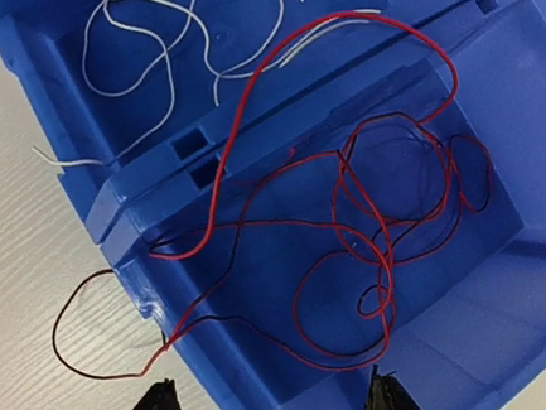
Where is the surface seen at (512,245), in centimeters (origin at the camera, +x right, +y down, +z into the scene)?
(15.9, 2.8, 25.8)

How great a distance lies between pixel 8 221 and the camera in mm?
247

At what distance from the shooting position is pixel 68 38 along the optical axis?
247 millimetres

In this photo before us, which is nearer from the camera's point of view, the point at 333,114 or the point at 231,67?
the point at 333,114

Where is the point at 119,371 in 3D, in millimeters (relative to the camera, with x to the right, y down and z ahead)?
(-98, 107, 252)

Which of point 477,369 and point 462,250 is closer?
point 477,369

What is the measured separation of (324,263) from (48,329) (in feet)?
0.600

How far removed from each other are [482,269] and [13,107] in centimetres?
32.6

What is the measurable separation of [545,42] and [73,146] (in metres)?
0.230

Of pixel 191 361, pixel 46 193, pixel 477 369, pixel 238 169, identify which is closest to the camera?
pixel 238 169

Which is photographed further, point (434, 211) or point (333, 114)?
point (434, 211)

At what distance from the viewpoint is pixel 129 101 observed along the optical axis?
25.0cm

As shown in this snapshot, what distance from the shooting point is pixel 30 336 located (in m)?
0.248

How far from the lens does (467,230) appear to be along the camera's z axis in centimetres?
26.5

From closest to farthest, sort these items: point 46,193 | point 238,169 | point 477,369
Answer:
point 238,169, point 477,369, point 46,193

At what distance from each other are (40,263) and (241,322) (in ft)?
0.436

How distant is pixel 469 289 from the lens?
0.247m

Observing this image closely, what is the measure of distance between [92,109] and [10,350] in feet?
0.562

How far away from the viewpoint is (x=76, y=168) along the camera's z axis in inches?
7.68

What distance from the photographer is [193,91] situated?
0.253m

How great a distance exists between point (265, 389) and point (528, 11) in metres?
0.253

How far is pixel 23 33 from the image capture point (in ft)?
0.660

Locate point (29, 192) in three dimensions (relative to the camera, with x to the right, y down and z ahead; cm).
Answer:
(-15.6, -0.7, 24.8)
